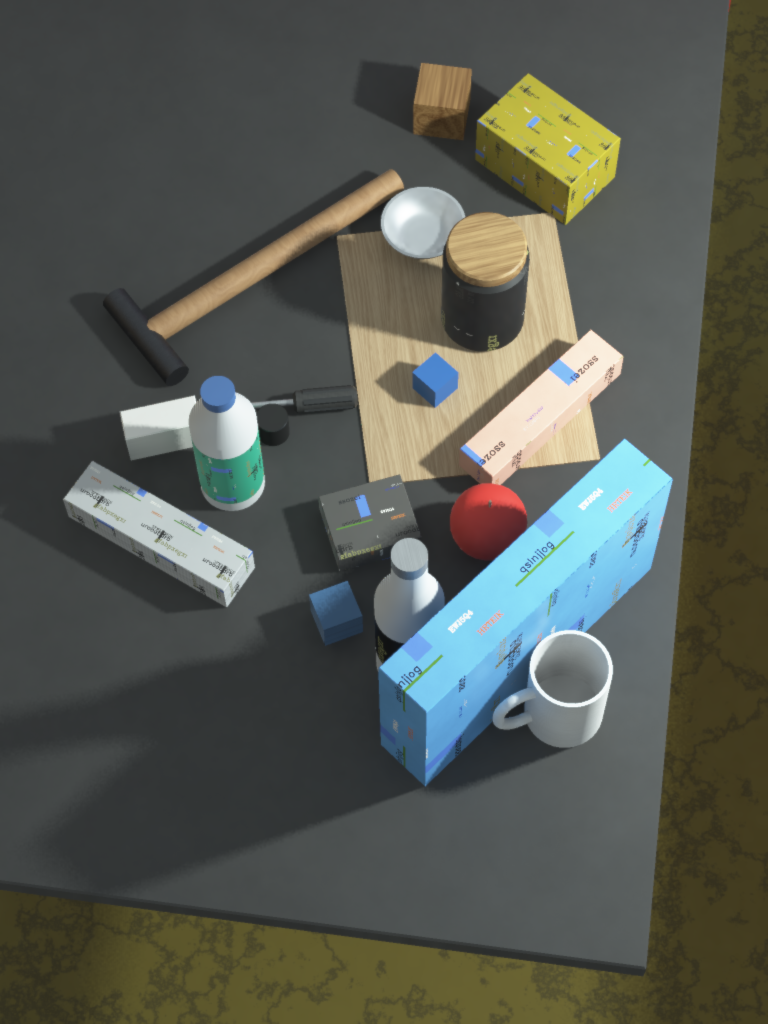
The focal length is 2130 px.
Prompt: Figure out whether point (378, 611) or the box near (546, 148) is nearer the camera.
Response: point (378, 611)

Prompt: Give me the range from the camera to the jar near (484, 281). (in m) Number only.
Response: 1.95

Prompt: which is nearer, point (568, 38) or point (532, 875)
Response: point (532, 875)

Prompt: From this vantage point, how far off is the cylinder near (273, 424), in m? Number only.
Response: 2.01

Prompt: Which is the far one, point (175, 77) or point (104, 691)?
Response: point (175, 77)

